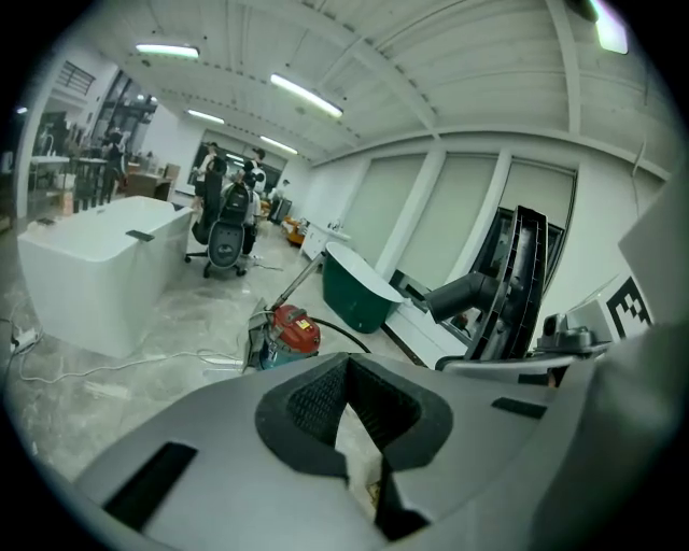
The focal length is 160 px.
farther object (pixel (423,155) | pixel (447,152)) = pixel (423,155)
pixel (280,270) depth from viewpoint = 7.5 ft
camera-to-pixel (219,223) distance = 4.1 ft
